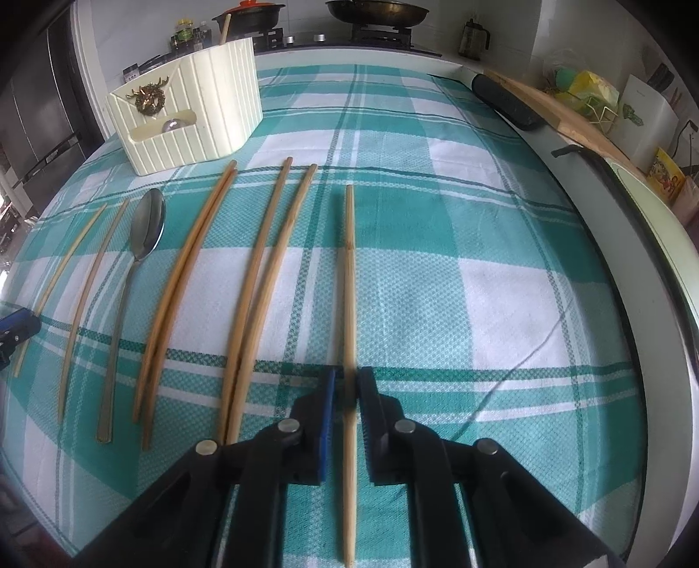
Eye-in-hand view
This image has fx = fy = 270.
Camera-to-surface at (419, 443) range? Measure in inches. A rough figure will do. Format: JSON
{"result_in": 3}
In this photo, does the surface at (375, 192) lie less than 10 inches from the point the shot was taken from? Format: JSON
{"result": true}
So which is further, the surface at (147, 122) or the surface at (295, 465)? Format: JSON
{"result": "surface at (147, 122)"}
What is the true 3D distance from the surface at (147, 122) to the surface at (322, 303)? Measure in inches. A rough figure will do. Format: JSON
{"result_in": 11}
